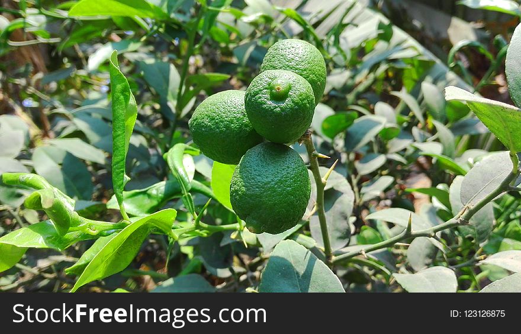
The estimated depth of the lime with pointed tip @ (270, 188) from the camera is 28.7 cm.
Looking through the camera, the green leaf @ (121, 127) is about 30.3 cm away.
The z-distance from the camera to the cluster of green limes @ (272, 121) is 28.2 cm.
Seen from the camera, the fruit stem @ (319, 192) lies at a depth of 33.0 cm.
